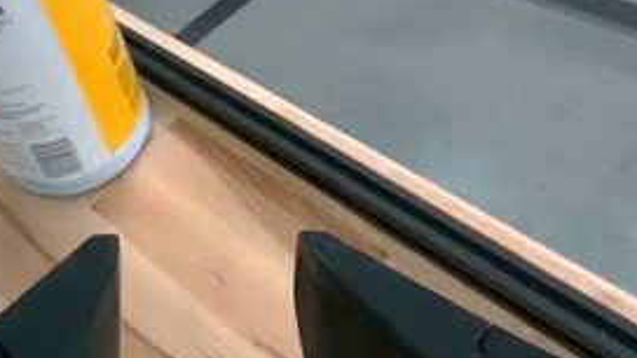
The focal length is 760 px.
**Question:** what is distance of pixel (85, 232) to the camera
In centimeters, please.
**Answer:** 45.3

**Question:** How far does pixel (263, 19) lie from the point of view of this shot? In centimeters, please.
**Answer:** 183.1

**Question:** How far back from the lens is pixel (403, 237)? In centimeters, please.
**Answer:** 42.5

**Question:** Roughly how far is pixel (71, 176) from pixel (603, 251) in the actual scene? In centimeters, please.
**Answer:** 111.3

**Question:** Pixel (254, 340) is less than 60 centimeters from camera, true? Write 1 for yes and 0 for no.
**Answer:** 1

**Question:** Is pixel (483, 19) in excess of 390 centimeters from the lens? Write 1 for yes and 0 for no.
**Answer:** 0

